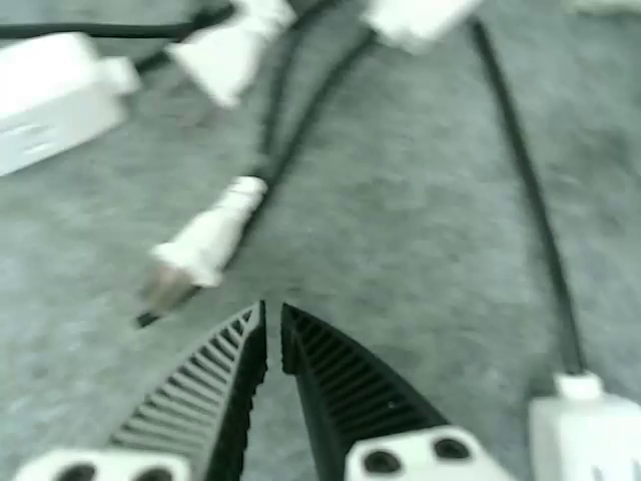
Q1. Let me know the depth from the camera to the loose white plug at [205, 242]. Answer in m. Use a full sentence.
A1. The loose white plug at [205, 242] appears at a camera distance of 0.124m.

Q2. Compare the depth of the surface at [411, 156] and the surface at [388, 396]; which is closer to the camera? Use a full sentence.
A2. The surface at [411, 156] and the surface at [388, 396] differ in depth, and the closer of them is the surface at [388, 396].

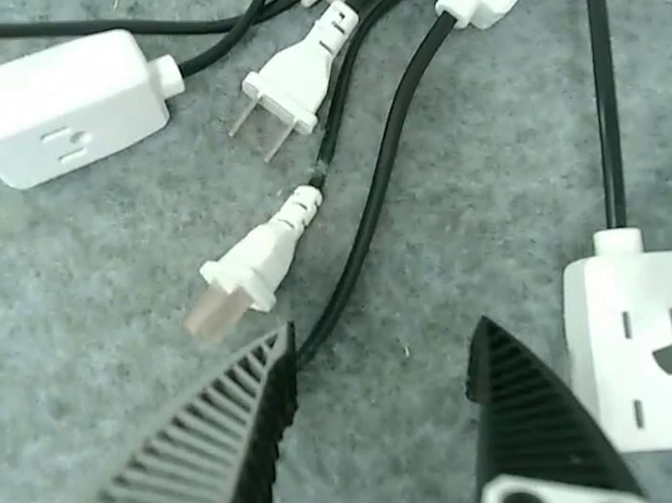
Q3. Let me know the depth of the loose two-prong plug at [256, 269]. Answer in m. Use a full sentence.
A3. The loose two-prong plug at [256, 269] appears at a camera distance of 0.135m.

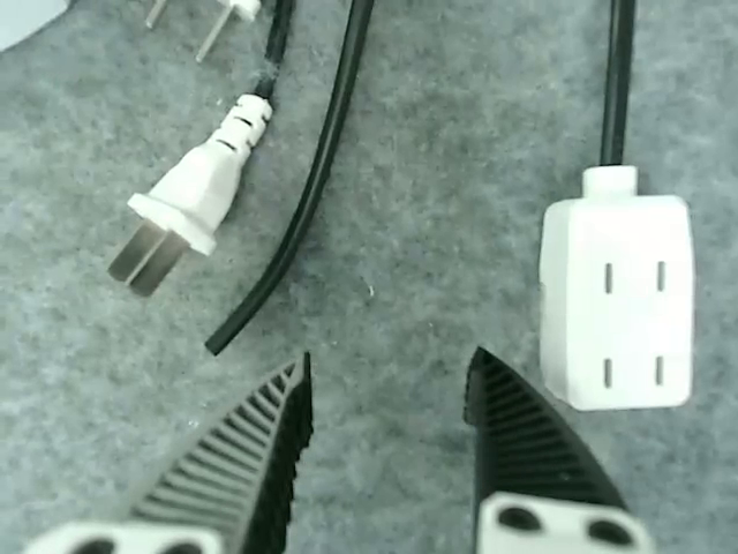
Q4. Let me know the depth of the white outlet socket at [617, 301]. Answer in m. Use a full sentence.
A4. The white outlet socket at [617, 301] appears at a camera distance of 0.106m.

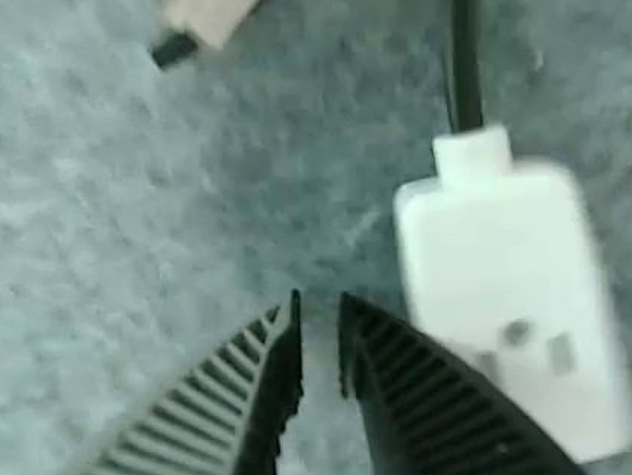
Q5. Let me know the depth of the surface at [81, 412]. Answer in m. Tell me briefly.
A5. The surface at [81, 412] appears at a camera distance of 0.125m.

